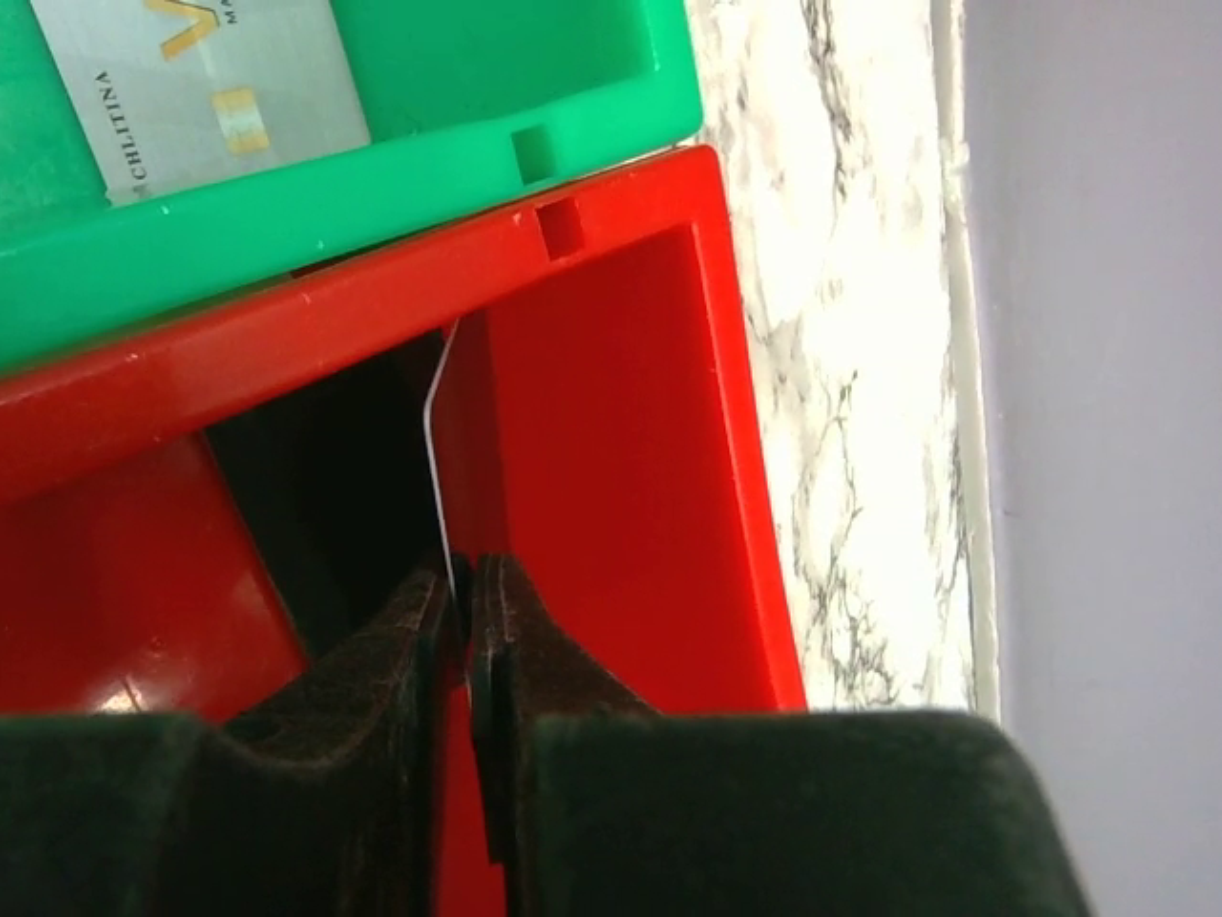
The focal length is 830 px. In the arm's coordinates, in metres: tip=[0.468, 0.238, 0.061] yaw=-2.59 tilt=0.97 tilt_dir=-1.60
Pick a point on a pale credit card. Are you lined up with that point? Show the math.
Pale credit card: at (210, 85)
Where the gripper would land if it went straight down: (358, 533)
Offset right in the picture ≈ -0.029 m
Offset up in the picture ≈ 0.087 m
Picture right, in the arm's axes = (cos(yaw), sin(yaw)) = (cos(-2.59), sin(-2.59)) = (-0.852, -0.524)
Picture up, in the arm's axes = (-sin(yaw), cos(yaw)) = (0.524, -0.852)
Move = offset right × picture right + offset up × picture up = -0.029 × (-0.852, -0.524) + 0.087 × (0.524, -0.852) = (0.070, -0.059) m
Goal = tip + move = (0.468, 0.238) + (0.070, -0.059) = (0.538, 0.179) m
Distance to move = √(0.070² + (-0.059)²) = 0.092 m
Lined up (within 0.02 m)? 0.092 ≥ 0.02, so no
